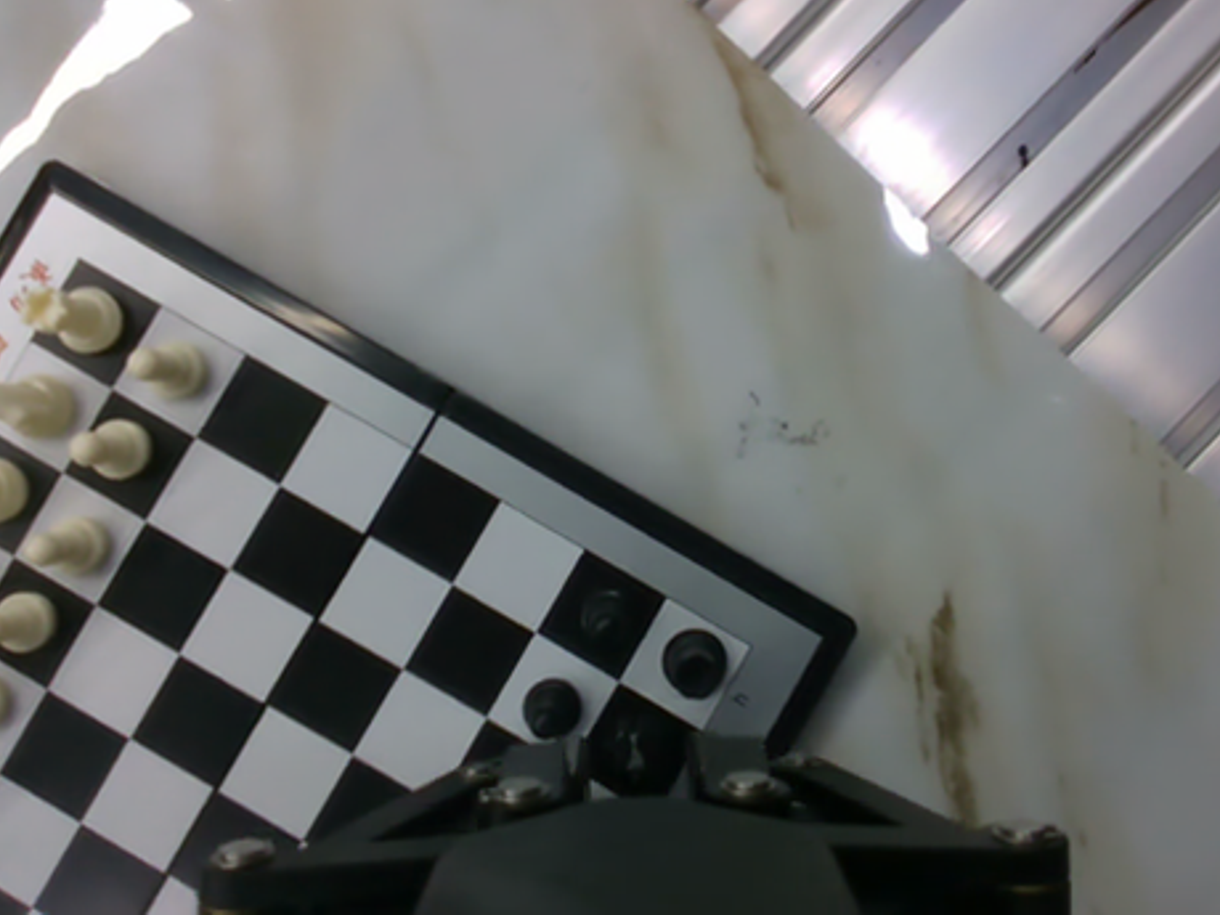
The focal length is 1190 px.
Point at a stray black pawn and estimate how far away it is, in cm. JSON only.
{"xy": [696, 661], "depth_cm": 26.9}
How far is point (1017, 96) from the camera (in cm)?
29.8
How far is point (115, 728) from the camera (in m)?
0.277
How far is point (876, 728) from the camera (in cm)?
29.2
